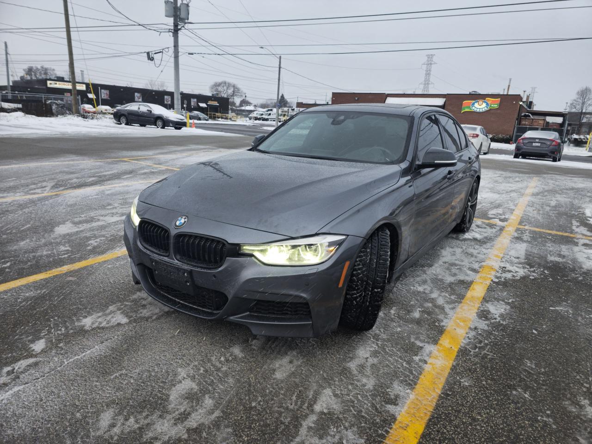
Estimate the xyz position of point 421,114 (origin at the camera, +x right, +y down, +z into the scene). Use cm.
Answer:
(116, -100, 355)

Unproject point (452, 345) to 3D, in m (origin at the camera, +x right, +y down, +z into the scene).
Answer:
(1.01, 0.80, 2.49)

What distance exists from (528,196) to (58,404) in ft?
27.6

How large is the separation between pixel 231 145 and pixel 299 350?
1268 centimetres

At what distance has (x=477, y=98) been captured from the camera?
41.1 metres

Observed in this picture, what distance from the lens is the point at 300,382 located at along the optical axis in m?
2.08

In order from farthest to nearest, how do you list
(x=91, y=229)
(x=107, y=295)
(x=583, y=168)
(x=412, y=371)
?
(x=583, y=168) > (x=91, y=229) > (x=107, y=295) > (x=412, y=371)

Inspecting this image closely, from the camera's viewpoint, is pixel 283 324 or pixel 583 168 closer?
pixel 283 324

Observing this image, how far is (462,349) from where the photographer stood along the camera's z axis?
245 centimetres

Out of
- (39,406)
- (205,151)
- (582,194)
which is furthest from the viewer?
(205,151)

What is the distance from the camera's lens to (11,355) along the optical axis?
85.3 inches

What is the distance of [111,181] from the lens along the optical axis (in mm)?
6898

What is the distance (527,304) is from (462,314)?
0.66 meters

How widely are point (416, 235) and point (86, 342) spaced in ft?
7.89

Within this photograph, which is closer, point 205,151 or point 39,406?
point 39,406

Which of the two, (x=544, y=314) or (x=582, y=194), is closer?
(x=544, y=314)

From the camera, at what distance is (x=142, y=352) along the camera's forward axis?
89.1 inches

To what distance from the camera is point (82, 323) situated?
2529mm

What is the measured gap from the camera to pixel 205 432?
1.74 meters

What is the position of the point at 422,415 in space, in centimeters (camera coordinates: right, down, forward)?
(63, 95, 189)

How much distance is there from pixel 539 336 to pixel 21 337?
3.36 meters

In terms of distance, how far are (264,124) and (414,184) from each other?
48.1 m

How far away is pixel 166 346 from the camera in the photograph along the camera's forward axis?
2.32 m
